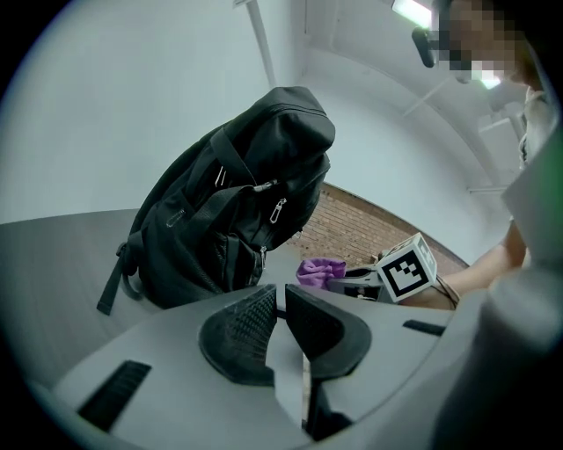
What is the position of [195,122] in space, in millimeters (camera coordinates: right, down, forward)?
(-484, -554, 575)

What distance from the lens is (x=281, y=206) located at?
0.231m

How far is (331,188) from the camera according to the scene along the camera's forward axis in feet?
5.721

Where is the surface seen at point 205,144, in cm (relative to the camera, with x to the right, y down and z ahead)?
(-13.0, -13.0, 19.3)

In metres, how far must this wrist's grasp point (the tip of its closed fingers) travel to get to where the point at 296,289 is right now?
0.015

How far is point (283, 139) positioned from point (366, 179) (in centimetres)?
187.3

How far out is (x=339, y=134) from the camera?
151.5 centimetres

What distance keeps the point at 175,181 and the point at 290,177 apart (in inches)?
7.57

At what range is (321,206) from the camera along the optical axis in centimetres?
179.1

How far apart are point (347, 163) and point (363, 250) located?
128.4cm

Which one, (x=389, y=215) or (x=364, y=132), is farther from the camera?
(x=389, y=215)

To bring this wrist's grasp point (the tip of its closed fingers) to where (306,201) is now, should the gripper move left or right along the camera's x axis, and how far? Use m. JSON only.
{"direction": "right", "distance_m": 0.037}

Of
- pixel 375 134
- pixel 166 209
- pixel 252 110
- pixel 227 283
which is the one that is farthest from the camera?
pixel 375 134

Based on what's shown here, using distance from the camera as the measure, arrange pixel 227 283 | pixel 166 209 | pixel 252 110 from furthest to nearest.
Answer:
pixel 227 283, pixel 166 209, pixel 252 110

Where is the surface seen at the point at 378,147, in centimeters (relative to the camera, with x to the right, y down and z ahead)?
(136.4, -101.8, 147.2)

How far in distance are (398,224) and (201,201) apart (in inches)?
97.39

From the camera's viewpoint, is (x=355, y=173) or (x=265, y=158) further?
(x=355, y=173)

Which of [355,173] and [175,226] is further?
[355,173]

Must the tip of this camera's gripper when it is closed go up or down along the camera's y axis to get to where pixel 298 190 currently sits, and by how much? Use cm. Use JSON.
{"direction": "up", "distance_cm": 10.4}

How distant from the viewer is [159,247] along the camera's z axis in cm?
16.0

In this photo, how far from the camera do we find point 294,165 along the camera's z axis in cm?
19.9

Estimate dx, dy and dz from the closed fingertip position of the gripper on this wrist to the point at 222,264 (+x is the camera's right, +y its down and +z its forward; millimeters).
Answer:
(-102, 19, 85)

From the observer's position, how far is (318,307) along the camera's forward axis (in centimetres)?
6.8

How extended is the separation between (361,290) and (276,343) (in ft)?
0.645

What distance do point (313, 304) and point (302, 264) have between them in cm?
21.3

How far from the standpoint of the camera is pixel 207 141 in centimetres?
19.3

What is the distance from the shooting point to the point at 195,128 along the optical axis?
0.596 metres
